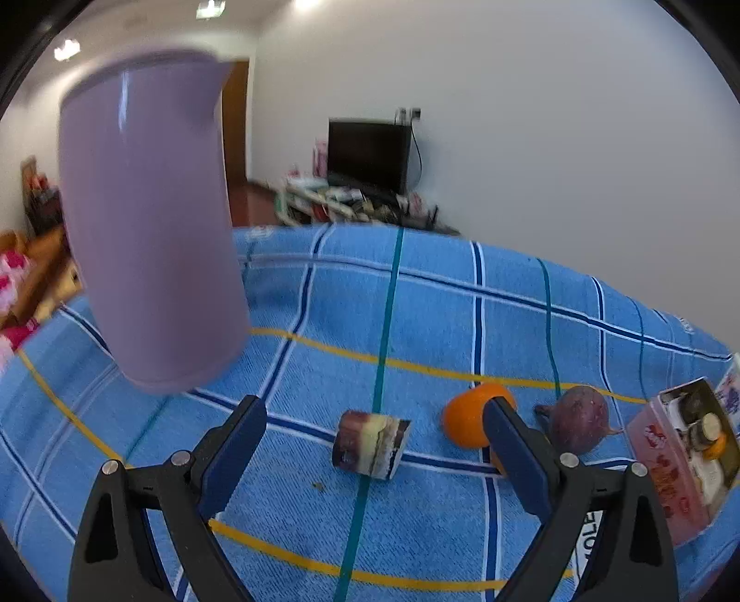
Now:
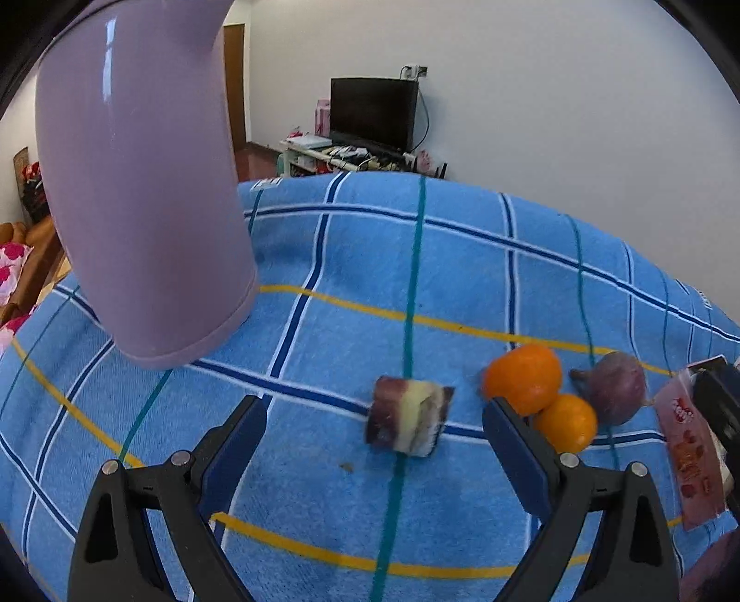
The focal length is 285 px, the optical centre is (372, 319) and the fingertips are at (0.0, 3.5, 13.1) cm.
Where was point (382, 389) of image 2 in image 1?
[347, 420]
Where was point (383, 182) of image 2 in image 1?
[364, 236]
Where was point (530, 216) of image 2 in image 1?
[500, 264]
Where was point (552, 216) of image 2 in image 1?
[523, 262]
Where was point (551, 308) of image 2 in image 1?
[518, 349]
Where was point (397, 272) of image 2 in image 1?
[373, 320]
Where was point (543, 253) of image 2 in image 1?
[510, 298]
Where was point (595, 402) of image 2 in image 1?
[556, 434]
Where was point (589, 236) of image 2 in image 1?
[559, 278]
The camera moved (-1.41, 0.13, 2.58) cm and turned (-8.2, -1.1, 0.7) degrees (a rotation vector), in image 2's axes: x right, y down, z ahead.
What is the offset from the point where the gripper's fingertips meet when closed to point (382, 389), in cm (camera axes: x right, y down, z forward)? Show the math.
In image 1: (347, 420)
Lens distortion: small
With the camera's turn undone = (347, 420) rotated by (8.2, 1.1, -0.7) degrees = (354, 376)
Shift in x = 354 - 382 = -28 px
Pixels from centre = 354 - 372 = -18 px
Depth = (focal length * move right - pixels from centre * move ahead) / shift = (285 * (-1.41) - (-18) * 2.58) / (-28) = (-401.85 - (-46.44)) / (-28) = -355.41 / (-28) = 12.7 cm
Right of the camera = (x - centre x) * depth / focal length = (382 - 372) * 12.7 / 285 = 0.4 cm
Down from the camera = (y - centre y) * depth / focal length = (389 - 319) * 12.7 / 285 = 3.1 cm
Offset = (right, down, depth) - fingertips = (0.4, 3.1, 12.7) - (0.0, 3.5, 13.1) = (0.4, -0.4, -0.4) cm
Would closing now pinch that exact spot? yes
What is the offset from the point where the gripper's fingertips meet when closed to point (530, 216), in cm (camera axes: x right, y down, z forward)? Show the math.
In image 1: (500, 264)
Lens distortion: too large to triangulate
Depth by eye ~ 22.0 cm
Right of the camera ~ 14.4 cm
Down from the camera ~ -9.4 cm
Offset = (right, down, depth) - fingertips = (14.4, -9.4, 22.0) - (0.0, 3.5, 13.1) = (14.4, -12.9, 8.9) cm
Would closing now pinch that exact spot? no
